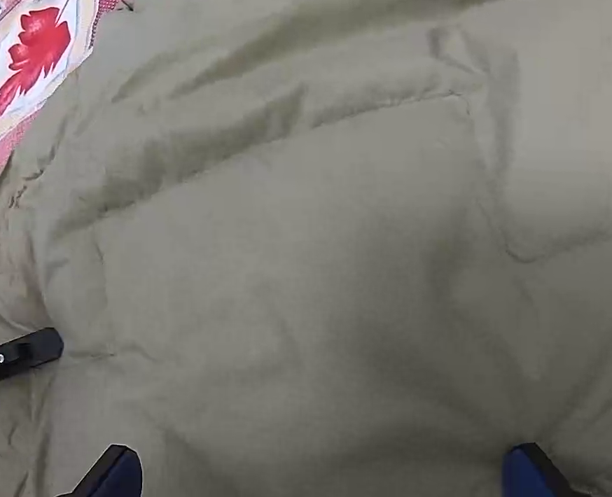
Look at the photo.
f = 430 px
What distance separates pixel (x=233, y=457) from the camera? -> 13.7 centimetres
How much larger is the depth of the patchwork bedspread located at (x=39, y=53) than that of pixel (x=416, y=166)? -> 24.4 centimetres
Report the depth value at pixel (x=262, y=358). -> 13.6 centimetres
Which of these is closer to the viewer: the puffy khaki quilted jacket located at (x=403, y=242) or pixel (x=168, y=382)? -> The puffy khaki quilted jacket located at (x=403, y=242)
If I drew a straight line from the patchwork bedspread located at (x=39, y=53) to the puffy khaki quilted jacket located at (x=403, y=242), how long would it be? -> 45.2 centimetres
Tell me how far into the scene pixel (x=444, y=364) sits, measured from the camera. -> 11.4 centimetres
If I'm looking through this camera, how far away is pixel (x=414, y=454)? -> 11.4 centimetres
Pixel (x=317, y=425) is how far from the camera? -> 12.4 centimetres
